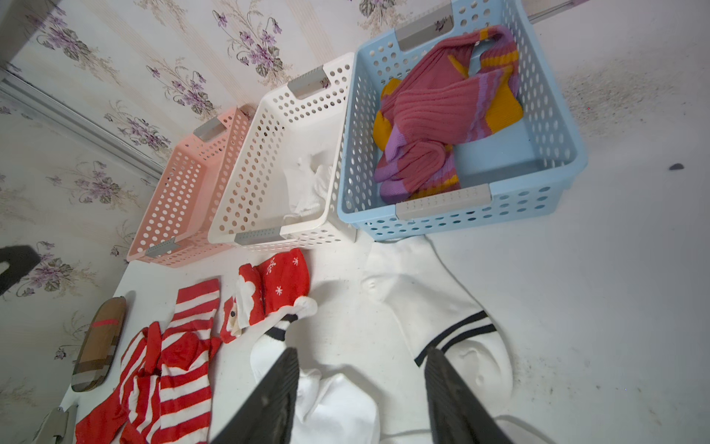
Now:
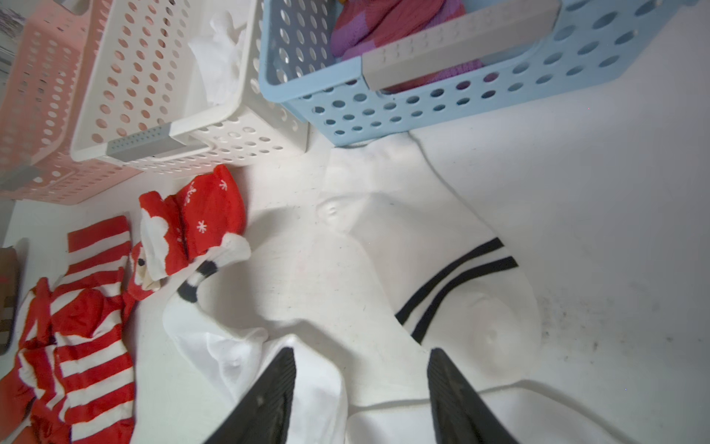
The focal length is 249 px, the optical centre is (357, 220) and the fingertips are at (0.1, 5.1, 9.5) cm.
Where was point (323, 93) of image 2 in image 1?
[372, 217]
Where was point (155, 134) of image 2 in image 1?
[270, 232]
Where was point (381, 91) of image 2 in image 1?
[406, 217]
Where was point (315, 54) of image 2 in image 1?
[366, 185]
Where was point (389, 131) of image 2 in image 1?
[411, 234]
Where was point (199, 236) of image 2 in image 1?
[276, 297]
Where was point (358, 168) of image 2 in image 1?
[391, 256]
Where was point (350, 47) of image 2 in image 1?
[387, 179]
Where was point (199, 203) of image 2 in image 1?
[277, 273]
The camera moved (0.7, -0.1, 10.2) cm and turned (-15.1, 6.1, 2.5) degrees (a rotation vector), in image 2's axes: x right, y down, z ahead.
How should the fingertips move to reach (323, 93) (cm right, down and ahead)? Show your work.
Match in image 1: (372, 217)
Lens distortion: small, but non-square pixels can throw off triangulation
Depth: about 14.4 cm
Right of the camera: about -2.0 cm
Down from the camera: about -6.9 cm
From the fingertips = (right, down, depth) - fingertips = (-2.0, -6.9, 14.4) - (0.1, 5.1, 9.5) = (-2.1, -12.0, 4.9) cm
Between the fingers? no
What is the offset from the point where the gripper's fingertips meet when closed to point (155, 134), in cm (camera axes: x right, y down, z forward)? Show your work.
Match in image 1: (270, 232)
Lens distortion: small
Corrected for the turn = (270, 232) rotated by (15.1, -6.1, -2.5) degrees = (236, 169)
Disparity in x = 236 - 155 = 81 px
Pixels from centre = 236 - 357 = -121 px
Depth = (focal length * move right - pixels from centre * move ahead) / disparity = (249 * 0.7 - (-121) * 10.2) / 81 = (174.3 - (-1234.2)) / 81 = 1408.5 / 81 = 17.4 cm
Right of the camera: about -14.1 cm
Down from the camera: about -5.6 cm
From the fingertips = (right, down, depth) - fingertips = (-14.1, -5.6, 17.4) - (0.1, 5.1, 9.5) = (-14.2, -10.7, 7.9) cm
Between the fingers? no
